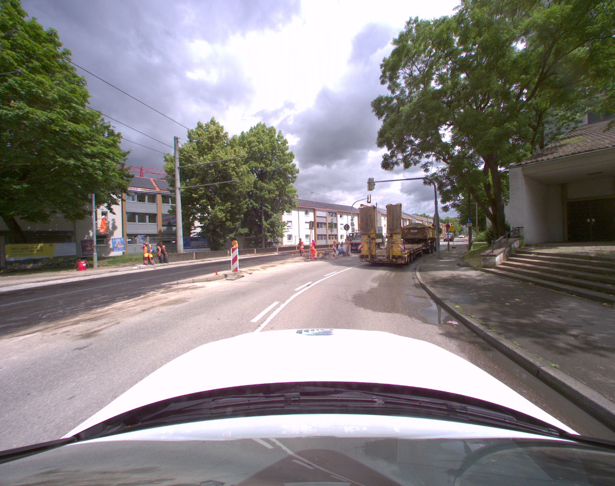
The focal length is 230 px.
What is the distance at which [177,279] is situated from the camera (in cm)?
954

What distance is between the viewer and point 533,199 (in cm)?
1275

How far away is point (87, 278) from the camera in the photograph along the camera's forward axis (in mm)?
10226

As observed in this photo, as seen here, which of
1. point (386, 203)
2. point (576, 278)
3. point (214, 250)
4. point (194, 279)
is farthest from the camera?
point (214, 250)

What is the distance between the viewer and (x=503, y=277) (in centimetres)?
770

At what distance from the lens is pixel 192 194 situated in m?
24.4

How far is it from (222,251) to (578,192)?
26.0m

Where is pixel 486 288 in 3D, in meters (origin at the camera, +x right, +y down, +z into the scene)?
(4.72, 1.25, 6.21)

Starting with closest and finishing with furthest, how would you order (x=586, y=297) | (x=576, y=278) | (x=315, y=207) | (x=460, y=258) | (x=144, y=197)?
(x=586, y=297)
(x=576, y=278)
(x=460, y=258)
(x=144, y=197)
(x=315, y=207)

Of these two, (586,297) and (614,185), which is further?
(614,185)

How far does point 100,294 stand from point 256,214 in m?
25.2

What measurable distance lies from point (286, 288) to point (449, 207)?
39.9 ft

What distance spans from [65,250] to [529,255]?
28.4 metres

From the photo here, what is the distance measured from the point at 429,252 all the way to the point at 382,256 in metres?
11.9

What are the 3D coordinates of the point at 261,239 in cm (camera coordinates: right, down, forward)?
(-681, -26, 3133)

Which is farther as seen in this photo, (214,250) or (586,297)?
(214,250)

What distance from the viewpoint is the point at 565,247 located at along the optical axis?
992 cm

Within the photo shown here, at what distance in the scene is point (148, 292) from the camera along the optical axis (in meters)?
6.94

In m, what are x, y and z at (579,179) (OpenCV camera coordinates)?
(15.63, -3.55, 13.45)

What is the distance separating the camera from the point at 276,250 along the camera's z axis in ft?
96.2

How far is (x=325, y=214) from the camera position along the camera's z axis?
51393mm

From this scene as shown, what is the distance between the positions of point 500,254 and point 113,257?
30426 millimetres

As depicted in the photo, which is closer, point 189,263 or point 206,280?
point 206,280
